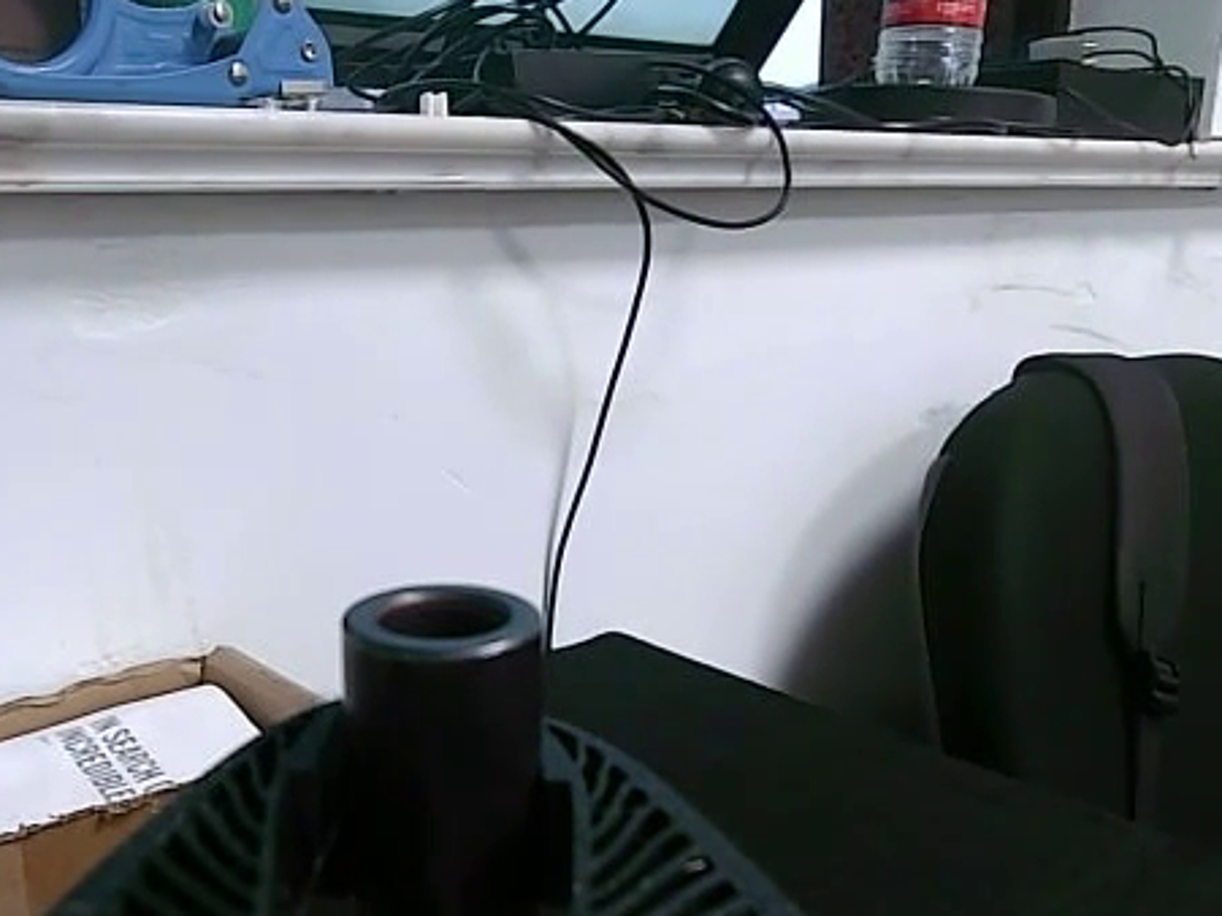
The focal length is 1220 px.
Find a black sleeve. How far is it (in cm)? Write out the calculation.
Location: (440, 714)
Edge pixels: (336, 788), (537, 793)
Apparent size = √((537 - 336)² + (793 - 788)²) = 201 px
True size ≈ 2.0 cm
Distance = focal length × true size / apparent size = 1220 × 2.0 / 201 = 12.1 cm
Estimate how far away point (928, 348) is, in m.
0.862
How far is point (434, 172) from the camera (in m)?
0.544
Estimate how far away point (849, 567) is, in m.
0.853
